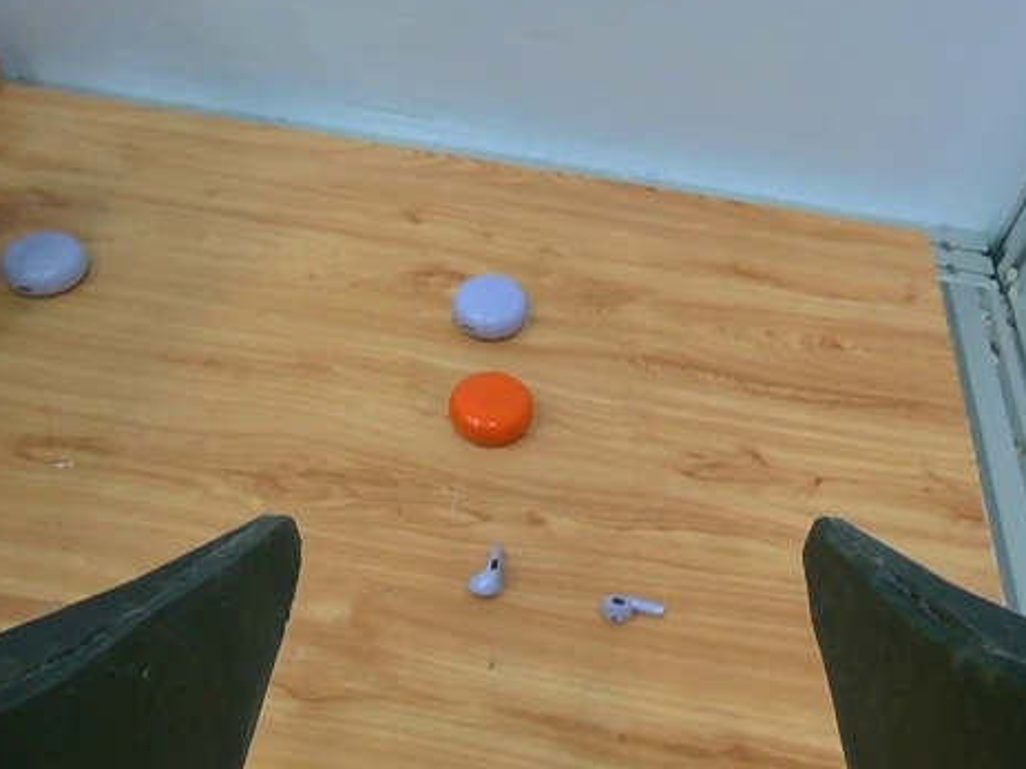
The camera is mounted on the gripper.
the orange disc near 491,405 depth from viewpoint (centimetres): 50.0
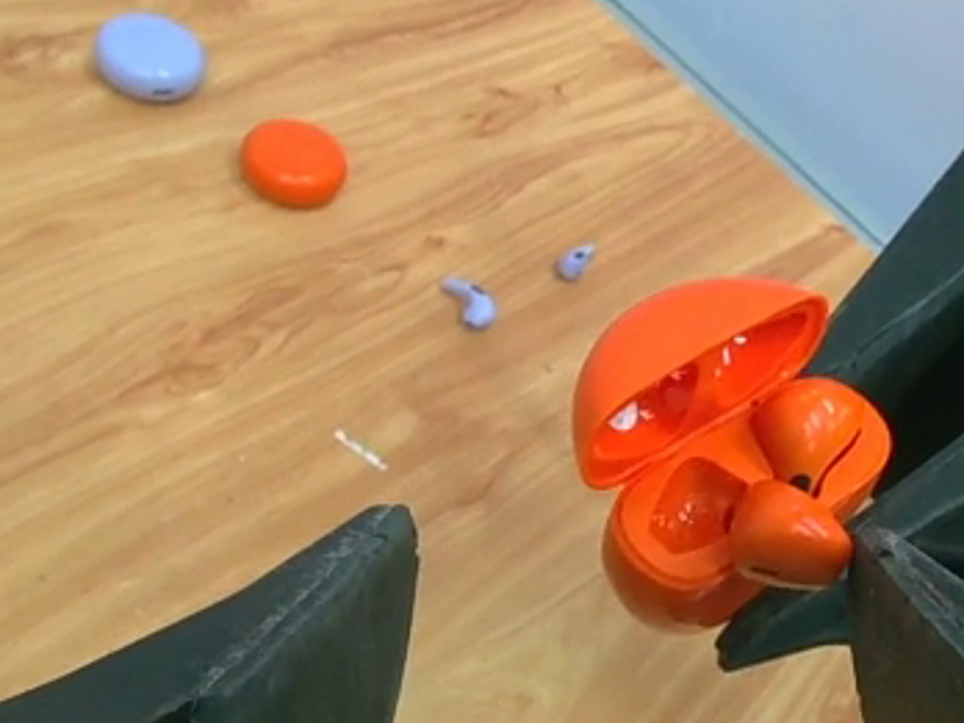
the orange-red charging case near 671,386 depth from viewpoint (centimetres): 15.6
